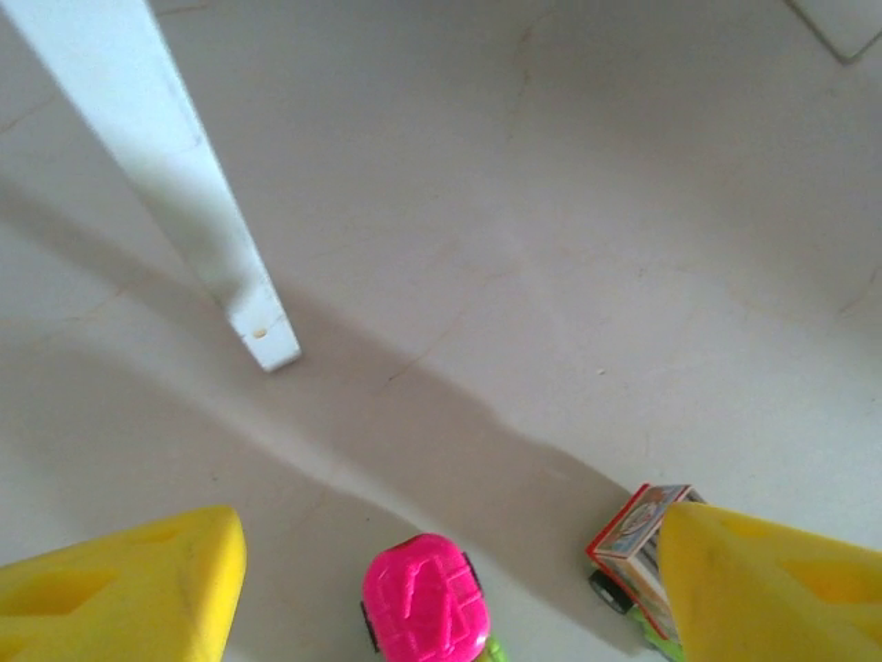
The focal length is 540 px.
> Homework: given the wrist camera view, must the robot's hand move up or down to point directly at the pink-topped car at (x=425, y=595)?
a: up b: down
b
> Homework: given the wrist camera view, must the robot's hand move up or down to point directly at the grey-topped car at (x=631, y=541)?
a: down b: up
a
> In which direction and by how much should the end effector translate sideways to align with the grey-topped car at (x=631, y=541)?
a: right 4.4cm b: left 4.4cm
a
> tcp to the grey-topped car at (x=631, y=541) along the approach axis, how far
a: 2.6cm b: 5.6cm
a
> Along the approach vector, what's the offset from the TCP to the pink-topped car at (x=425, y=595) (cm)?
1.4cm
